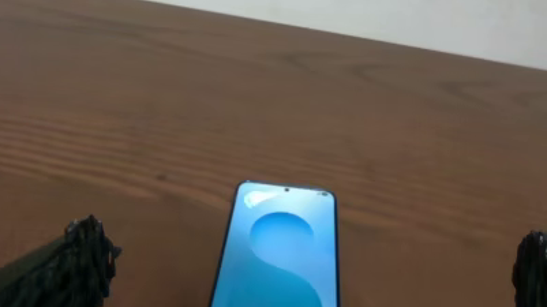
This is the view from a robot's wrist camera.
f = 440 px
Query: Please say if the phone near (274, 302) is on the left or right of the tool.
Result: The answer is left.
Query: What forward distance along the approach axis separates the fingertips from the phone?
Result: 0.105m more.
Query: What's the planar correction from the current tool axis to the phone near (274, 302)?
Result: The gripper should go 0.021m to the left and 0.143m down.
